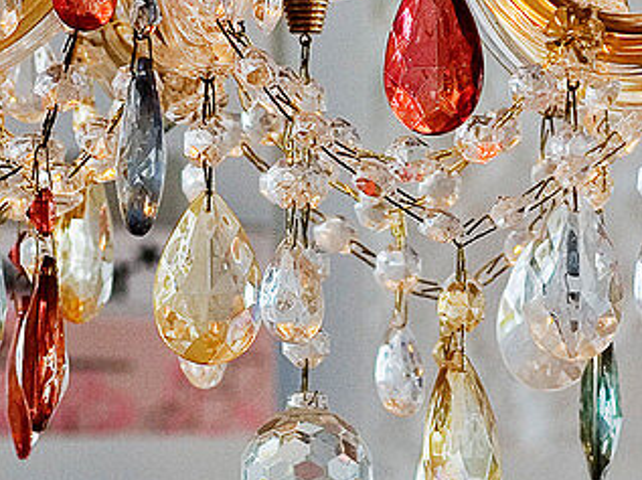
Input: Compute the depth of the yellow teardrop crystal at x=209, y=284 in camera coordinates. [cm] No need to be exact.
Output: around 101 cm
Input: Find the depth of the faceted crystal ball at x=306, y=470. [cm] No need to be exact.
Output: around 102 cm
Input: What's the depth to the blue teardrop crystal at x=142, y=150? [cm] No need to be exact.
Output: around 97 cm
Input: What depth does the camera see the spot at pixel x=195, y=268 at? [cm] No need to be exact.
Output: around 101 cm
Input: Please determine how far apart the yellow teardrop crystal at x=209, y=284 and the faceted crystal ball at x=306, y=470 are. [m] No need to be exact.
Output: around 0.06 m
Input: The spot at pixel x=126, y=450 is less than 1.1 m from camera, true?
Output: nope
